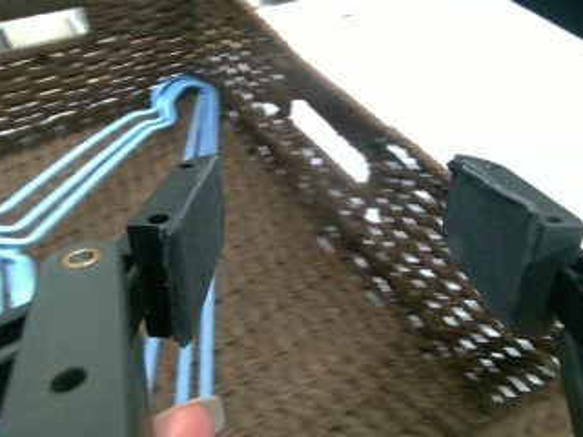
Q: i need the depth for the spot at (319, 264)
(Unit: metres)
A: roughly 0.280 metres
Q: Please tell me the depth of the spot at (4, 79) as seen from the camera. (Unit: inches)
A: roughly 11.6 inches
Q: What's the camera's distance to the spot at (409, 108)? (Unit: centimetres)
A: roughly 41.1 centimetres
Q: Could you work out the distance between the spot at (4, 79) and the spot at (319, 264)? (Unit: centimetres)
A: roughly 26.5 centimetres
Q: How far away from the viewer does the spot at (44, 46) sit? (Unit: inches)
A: roughly 11.6 inches
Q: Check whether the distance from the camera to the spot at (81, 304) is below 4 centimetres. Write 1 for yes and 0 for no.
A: 0
